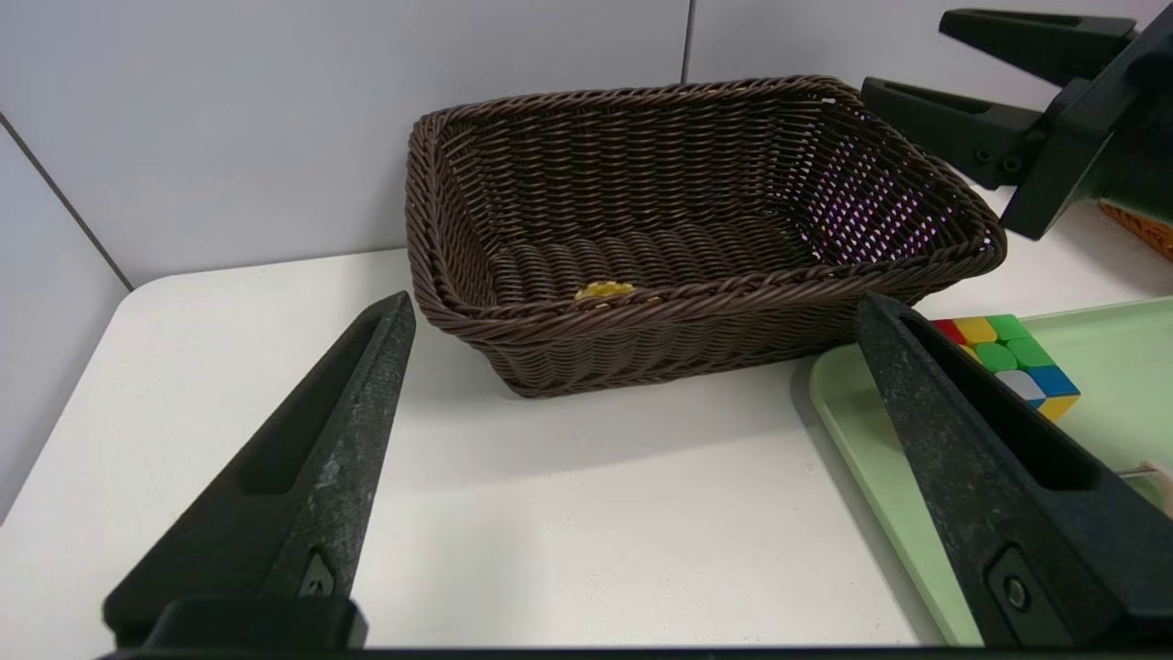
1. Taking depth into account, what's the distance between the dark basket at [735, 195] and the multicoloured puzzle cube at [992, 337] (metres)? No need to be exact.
0.20 m
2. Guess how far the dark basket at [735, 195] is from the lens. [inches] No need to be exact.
17 in
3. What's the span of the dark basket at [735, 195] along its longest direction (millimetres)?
296 mm
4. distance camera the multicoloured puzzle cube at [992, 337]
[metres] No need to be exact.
0.30 m
